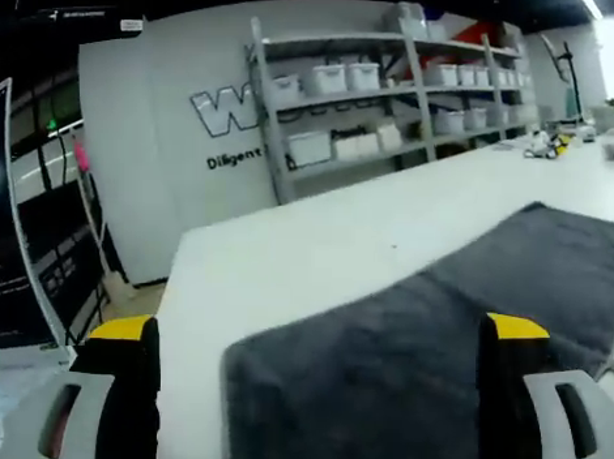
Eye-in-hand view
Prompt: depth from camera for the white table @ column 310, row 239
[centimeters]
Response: 67.9cm

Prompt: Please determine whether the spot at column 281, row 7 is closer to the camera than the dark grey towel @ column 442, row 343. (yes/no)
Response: no

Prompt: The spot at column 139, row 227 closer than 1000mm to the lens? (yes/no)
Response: no

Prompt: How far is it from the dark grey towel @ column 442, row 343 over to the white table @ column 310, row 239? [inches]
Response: 17.5in

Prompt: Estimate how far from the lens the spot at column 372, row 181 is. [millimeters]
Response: 1108mm

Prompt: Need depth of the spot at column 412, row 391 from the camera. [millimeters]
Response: 228mm

